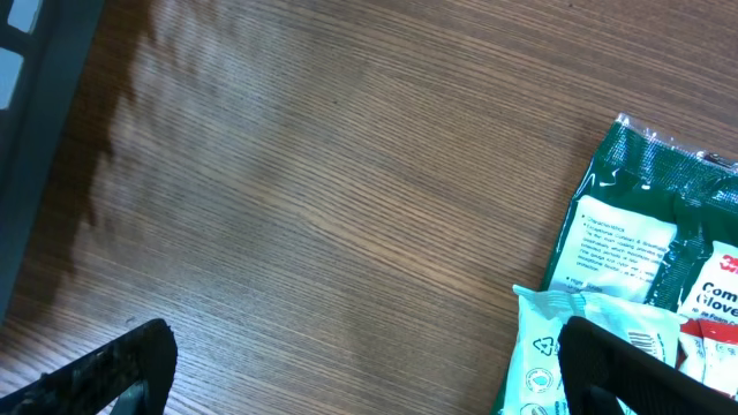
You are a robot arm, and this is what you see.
[request] How far laterally do the gripper fingers have to travel to be aligned with the package @ (644, 324)? Use cm. Leave out the unit. Use signs: + is right.
[reply] 13.7
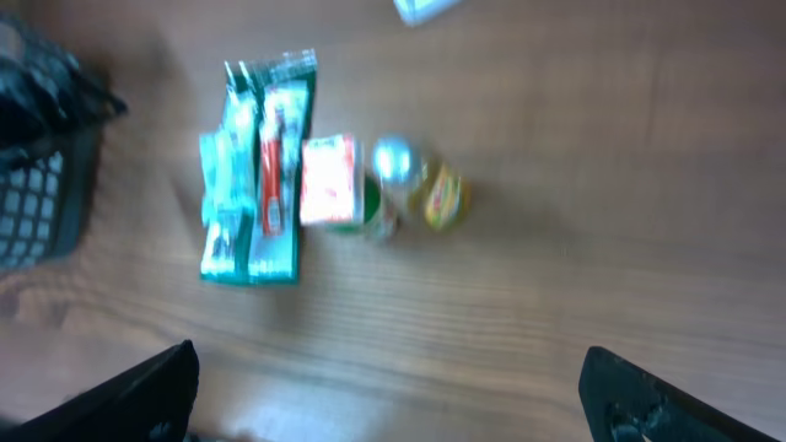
[request] How far laterally do the gripper fingers have to travel to be aligned with the package @ (332, 194)? Use cm. Leave out the unit. Count right as positive.
[reply] -5.1
